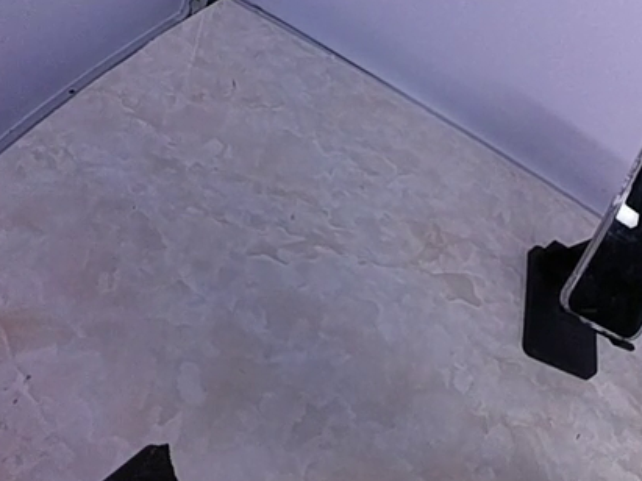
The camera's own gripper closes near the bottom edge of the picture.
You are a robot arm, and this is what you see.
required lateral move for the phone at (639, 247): Right
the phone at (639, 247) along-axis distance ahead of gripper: 26 centimeters
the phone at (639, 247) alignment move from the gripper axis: Right by 17 centimeters; down by 10 centimeters
